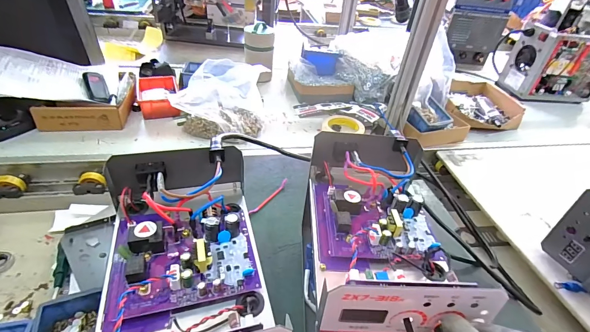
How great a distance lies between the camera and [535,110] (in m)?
1.083

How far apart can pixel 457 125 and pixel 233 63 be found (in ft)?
2.011

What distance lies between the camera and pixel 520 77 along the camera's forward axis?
1094 millimetres

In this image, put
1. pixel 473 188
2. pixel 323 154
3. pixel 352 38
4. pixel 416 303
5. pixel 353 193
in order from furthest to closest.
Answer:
pixel 473 188 → pixel 352 38 → pixel 323 154 → pixel 353 193 → pixel 416 303

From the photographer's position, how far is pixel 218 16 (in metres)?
1.257

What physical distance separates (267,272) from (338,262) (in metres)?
0.181

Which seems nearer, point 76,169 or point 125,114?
point 76,169

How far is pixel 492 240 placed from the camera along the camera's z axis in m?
0.637

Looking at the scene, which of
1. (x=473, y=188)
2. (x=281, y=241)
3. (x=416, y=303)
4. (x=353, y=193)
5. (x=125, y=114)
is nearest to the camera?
(x=416, y=303)

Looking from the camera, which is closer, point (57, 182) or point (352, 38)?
point (57, 182)

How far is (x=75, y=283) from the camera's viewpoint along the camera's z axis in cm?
52.2

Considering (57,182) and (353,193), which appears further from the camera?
(57,182)

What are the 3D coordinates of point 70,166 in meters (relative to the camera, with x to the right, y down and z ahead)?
(-0.463, 0.001, 0.652)

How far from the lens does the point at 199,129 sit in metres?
0.733

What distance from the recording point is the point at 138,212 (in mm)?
374

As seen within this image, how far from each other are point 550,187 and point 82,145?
1393mm

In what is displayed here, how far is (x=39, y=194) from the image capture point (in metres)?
0.623

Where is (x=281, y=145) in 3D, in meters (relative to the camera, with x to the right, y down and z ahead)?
(-0.031, -0.048, 0.745)

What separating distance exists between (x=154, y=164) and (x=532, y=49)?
4.006 ft

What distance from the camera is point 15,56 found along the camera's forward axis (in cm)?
73.7

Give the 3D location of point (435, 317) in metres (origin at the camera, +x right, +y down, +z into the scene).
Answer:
(0.120, 0.129, 0.271)

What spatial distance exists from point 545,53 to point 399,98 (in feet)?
2.179

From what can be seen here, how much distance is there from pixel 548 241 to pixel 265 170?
1.775 ft
